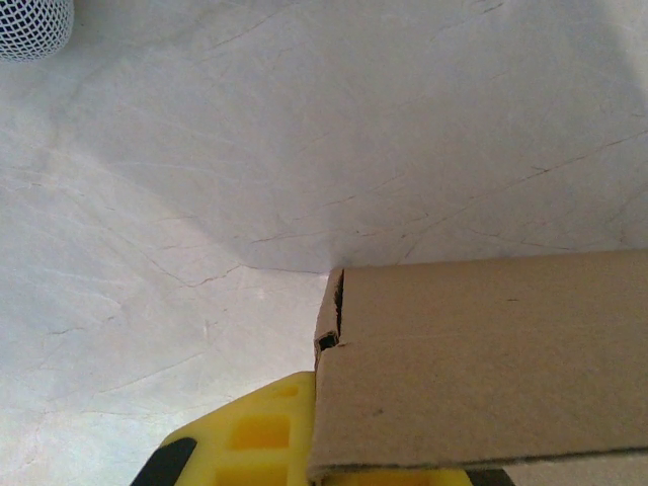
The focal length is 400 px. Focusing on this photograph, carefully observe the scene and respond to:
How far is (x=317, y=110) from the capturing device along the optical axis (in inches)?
7.39

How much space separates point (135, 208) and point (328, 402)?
17.9 centimetres

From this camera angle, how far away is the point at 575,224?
8.18 inches

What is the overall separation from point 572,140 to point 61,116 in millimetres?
249

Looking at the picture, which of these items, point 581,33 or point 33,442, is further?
point 33,442

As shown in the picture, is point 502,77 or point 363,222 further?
point 363,222

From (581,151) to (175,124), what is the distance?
0.198 m

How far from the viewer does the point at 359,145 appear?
0.194m

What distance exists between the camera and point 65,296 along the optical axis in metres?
0.241

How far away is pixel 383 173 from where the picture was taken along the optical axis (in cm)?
20.0

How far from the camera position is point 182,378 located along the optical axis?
0.878 feet

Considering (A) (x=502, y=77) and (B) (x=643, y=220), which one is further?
(B) (x=643, y=220)

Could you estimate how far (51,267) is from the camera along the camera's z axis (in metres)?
0.232

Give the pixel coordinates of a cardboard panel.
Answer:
(486, 354)

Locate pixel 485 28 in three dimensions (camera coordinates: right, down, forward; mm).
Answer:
(72, -93, 170)

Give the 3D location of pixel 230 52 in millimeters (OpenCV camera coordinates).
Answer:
(-40, -86, 178)

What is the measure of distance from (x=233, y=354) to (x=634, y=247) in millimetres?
240

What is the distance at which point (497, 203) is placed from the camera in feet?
0.671
